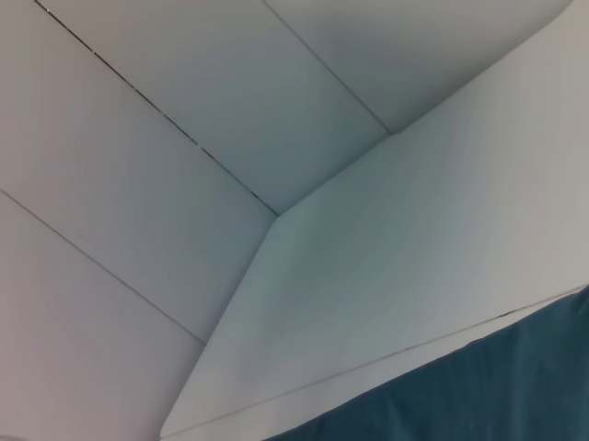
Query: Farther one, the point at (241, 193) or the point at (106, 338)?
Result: the point at (241, 193)
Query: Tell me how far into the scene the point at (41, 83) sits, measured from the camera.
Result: 41.2 inches
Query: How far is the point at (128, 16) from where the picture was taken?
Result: 41.5 inches
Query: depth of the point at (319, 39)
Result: 38.9 inches
